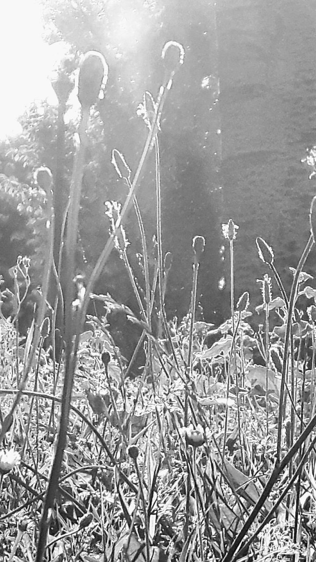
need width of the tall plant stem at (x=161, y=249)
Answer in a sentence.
The estimated width of the tall plant stem at (x=161, y=249) is 2 millimetres.

